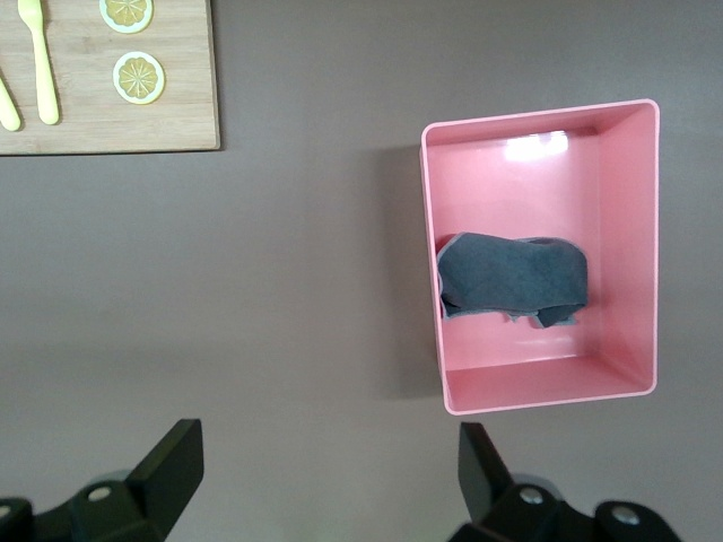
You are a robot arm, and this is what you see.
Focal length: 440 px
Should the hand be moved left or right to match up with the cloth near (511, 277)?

Right for the cloth near (511, 277).

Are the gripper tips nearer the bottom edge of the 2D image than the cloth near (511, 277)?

Yes.

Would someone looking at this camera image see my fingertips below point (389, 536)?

No.

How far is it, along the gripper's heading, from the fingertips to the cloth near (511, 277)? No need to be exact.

I'd say 37 centimeters.

